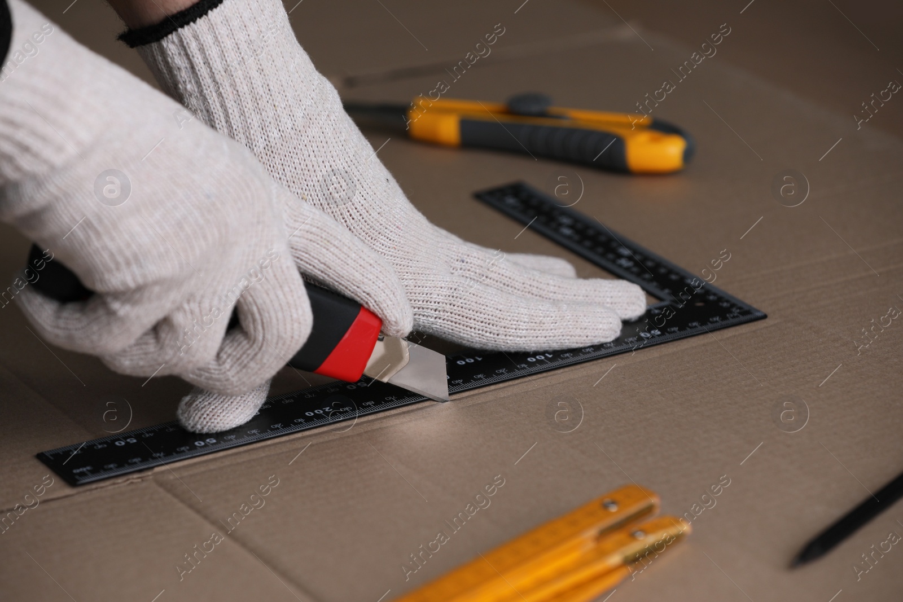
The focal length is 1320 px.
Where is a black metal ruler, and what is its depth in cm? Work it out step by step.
Pixel: (465, 367)
Endpoints: (64, 475), (693, 275)
Size in the image = √((693 - 64)² + (475 - 275)²) = 660 px
Physical size ≈ 27.0 cm
Depth = focal length × physical size / size in the image = 1320 × 27.0 / 660 = 54.0 cm
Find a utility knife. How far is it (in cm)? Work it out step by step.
Pixel: (328, 338)
Endpoints: (28, 259), (443, 367)
Size in the image = √((443 - 28)² + (367 - 259)²) = 429 px
Physical size ≈ 15.9 cm
Depth = focal length × physical size / size in the image = 1320 × 15.9 / 429 = 48.9 cm
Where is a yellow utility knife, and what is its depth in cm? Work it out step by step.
Pixel: (540, 131)
Endpoints: (345, 109), (695, 147)
Size in the image = √((695 - 345)² + (147 - 109)²) = 352 px
Physical size ≈ 19.4 cm
Depth = focal length × physical size / size in the image = 1320 × 19.4 / 352 = 72.7 cm
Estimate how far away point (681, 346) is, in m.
0.548
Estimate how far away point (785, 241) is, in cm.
63.3
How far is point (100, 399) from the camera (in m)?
0.522
